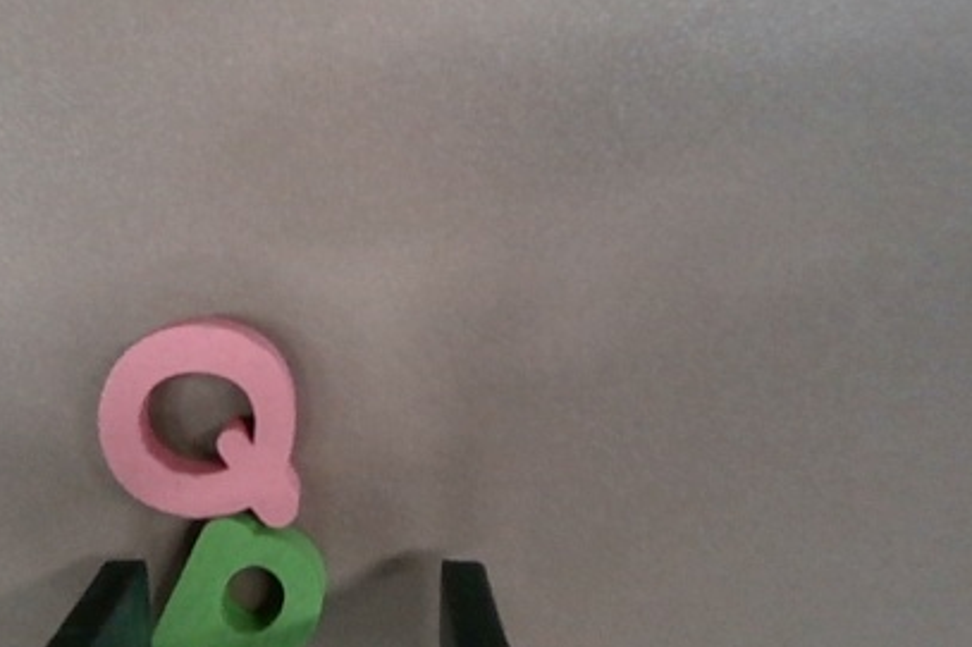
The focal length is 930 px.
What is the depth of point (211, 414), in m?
0.157
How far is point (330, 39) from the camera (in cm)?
14.9
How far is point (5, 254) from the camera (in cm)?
15.1
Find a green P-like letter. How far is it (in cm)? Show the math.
Location: (204, 617)
Edge pixels: (178, 584), (304, 642)
Span in the image = √((304 − 178)² + (642 − 584)²) = 139 px
Real span ≈ 2.4 cm
Distance from the camera = focal length × real span ÷ span in the image = 930 × 2.4 ÷ 139 = 16.1 cm
